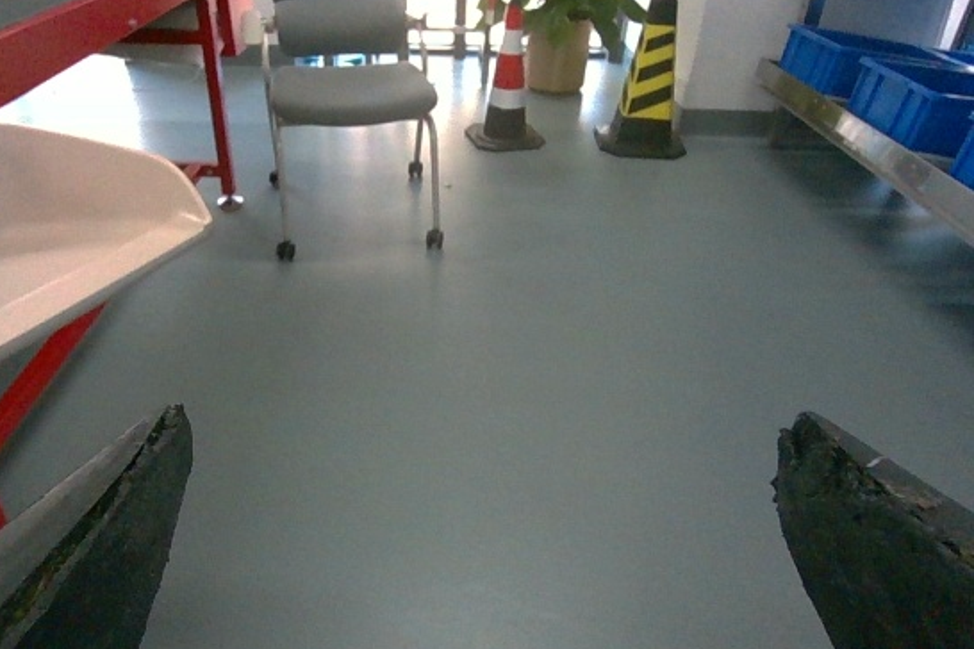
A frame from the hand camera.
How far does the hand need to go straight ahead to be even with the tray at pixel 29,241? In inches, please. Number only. 8.0
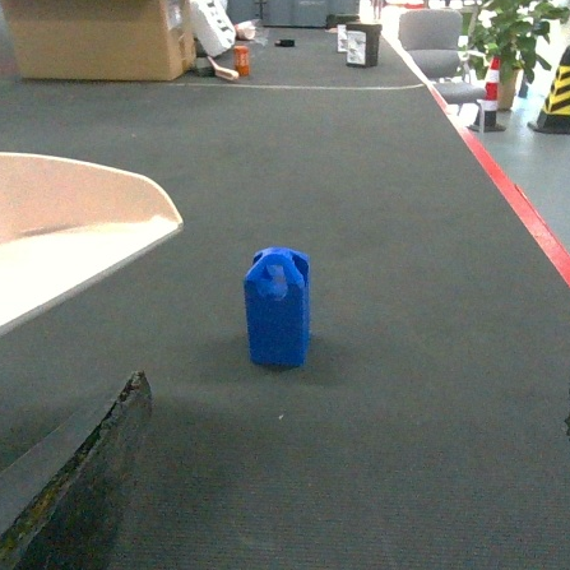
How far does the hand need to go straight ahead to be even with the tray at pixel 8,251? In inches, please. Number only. 8.9
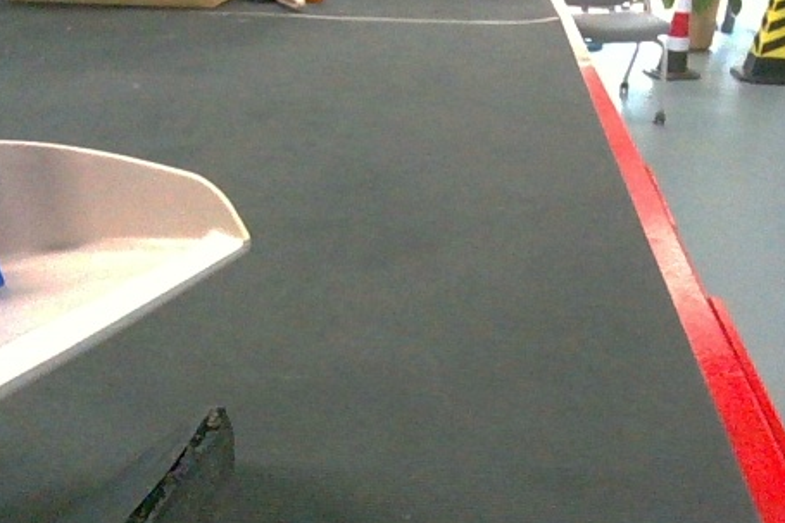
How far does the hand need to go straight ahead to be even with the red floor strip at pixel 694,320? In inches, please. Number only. 14.1
